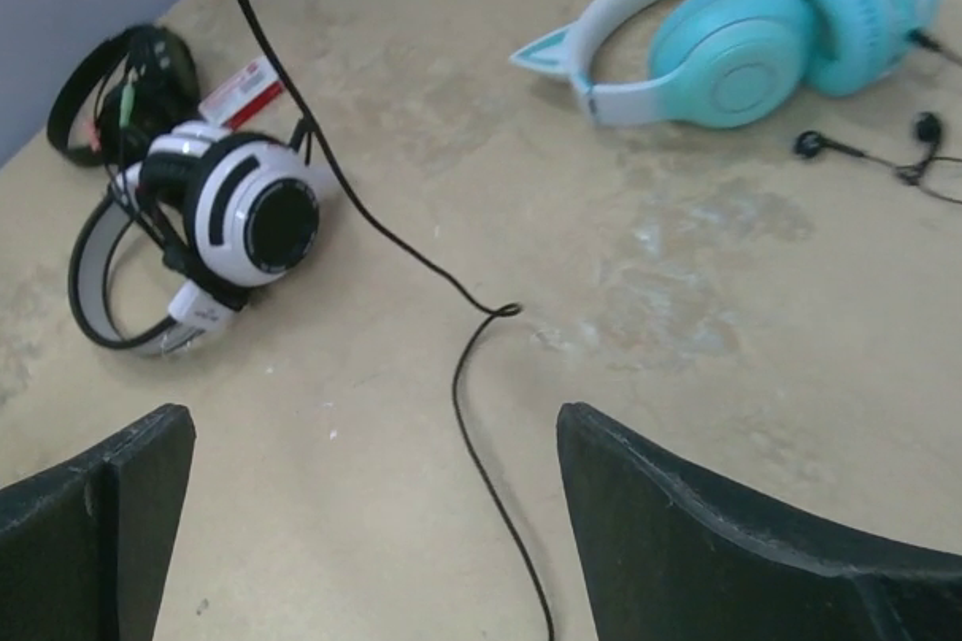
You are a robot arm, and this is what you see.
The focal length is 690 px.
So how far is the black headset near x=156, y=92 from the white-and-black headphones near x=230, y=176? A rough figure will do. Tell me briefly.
Around 19 centimetres, point to point.
